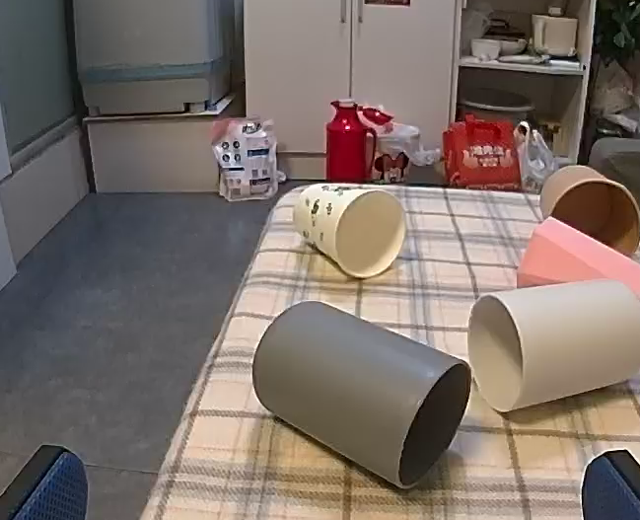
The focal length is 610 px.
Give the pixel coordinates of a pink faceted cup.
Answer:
[582,269]

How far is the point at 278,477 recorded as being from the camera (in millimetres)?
311

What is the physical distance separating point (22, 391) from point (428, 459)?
1078mm

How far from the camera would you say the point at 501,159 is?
1.908 meters

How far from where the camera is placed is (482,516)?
0.283 meters

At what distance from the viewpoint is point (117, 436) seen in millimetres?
1037

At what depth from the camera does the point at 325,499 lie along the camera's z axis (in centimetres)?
29.6

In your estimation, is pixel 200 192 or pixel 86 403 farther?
pixel 200 192

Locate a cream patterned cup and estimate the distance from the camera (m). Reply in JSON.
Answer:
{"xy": [349, 226], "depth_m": 0.484}

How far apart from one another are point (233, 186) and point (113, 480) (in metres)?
1.223

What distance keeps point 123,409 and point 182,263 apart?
59.3 cm

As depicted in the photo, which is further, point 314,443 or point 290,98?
point 290,98

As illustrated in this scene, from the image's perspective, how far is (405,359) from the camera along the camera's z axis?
0.292m

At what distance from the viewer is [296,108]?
2.044 meters

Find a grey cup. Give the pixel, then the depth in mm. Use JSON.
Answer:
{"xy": [360, 389], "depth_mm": 288}

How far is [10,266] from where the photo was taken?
1545 millimetres

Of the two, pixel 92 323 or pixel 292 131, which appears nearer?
pixel 92 323

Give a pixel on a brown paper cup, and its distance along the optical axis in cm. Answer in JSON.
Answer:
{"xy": [592, 205], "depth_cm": 52.5}

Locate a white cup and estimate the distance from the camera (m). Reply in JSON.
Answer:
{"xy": [557, 343], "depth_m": 0.336}

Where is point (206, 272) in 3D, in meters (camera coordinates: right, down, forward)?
(-0.301, 0.033, 1.591)

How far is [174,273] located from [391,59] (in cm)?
101.0

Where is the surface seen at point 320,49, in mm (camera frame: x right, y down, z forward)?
(1, -703, 1947)
